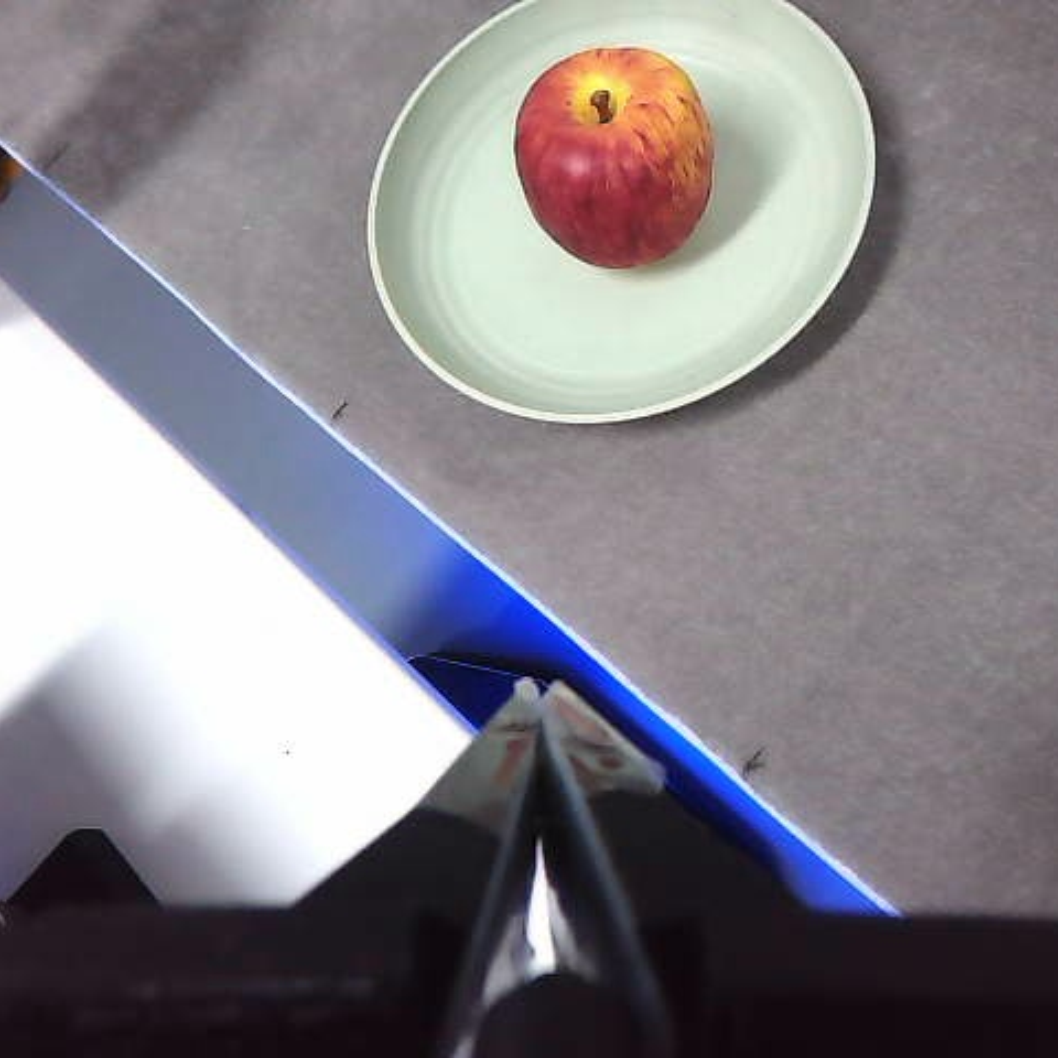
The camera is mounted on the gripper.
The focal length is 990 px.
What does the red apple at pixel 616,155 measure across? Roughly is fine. 3 inches.
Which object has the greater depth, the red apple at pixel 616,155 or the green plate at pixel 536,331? The green plate.
